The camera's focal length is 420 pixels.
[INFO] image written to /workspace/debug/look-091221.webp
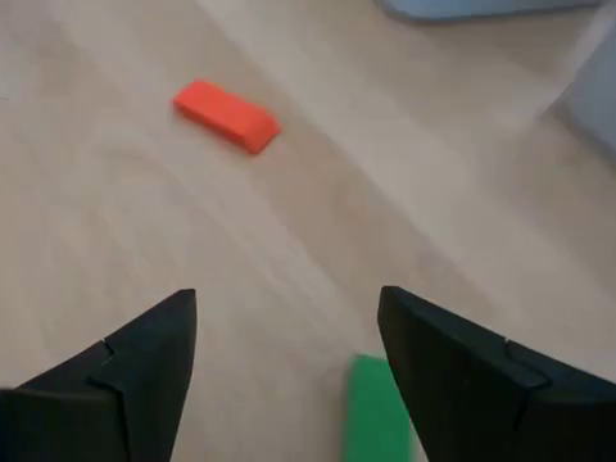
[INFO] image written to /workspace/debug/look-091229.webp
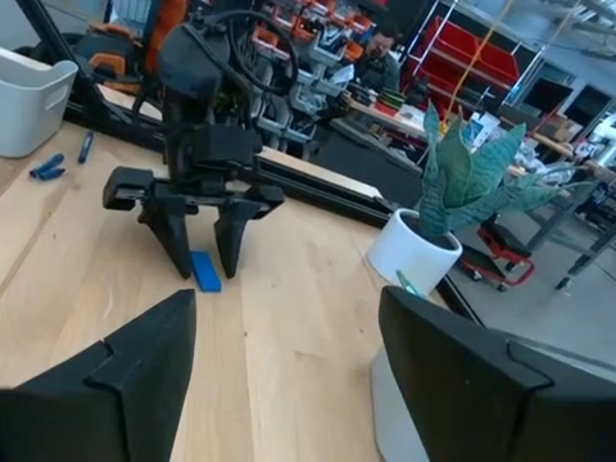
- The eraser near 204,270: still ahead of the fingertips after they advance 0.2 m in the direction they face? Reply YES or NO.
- YES
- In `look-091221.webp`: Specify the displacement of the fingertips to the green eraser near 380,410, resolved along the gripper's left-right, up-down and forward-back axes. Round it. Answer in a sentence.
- It's 0.03 m right, 0.04 m down and 0.01 m forward.
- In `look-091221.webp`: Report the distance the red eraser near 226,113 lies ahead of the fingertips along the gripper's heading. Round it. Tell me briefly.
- 0.10 m or so.
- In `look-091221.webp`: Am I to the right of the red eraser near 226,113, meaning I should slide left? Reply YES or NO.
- YES
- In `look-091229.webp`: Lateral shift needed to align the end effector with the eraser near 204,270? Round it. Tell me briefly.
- Something like 0.05 m left.
